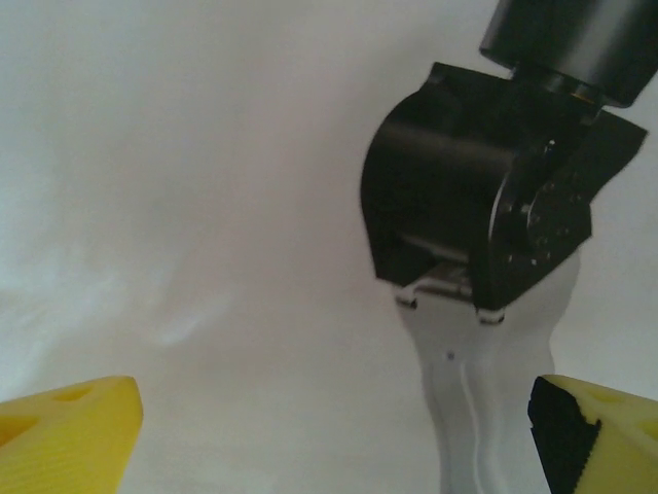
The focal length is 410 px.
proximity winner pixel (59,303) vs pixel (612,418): pixel (612,418)
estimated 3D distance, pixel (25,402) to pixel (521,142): 12 cm
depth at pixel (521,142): 9 cm
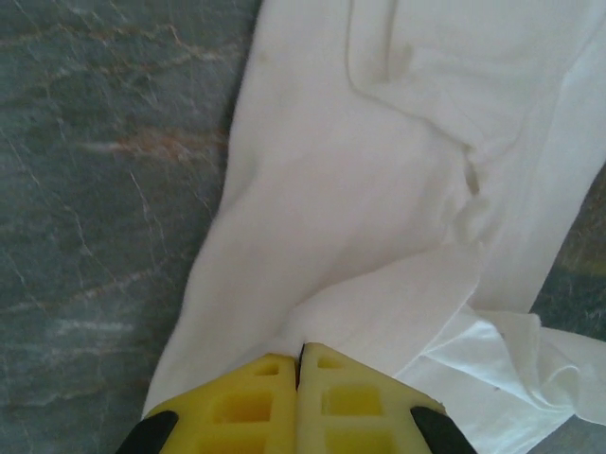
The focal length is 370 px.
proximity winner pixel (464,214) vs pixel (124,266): pixel (124,266)
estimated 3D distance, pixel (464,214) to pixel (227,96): 12 cm
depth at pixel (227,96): 13 cm
